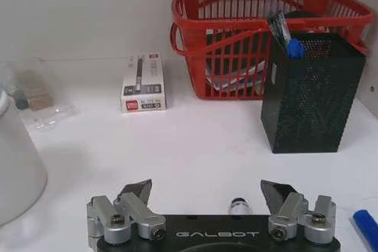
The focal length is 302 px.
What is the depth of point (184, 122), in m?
0.376
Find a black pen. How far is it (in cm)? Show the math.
Pixel: (238, 204)
Edge pixels: (229, 206), (249, 206)
Span in pixels = 249 - 229 = 20 px
Physical span ≈ 1.7 cm
Distance from the camera = focal length × physical span / span in pixels = 302 × 1.7 / 20 = 25.7 cm
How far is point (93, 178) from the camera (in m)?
0.299
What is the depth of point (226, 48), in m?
0.363
